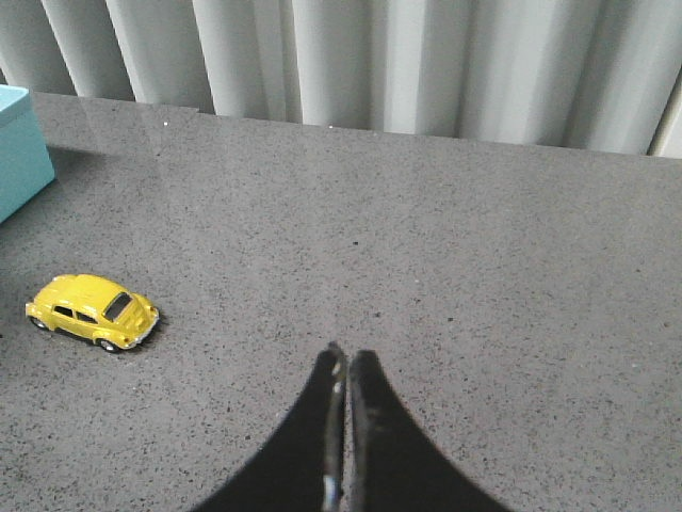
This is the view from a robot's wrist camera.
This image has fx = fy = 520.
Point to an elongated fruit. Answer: Can't see any elongated fruit.
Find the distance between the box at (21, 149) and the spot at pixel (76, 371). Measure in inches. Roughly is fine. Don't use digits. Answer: Ten inches.
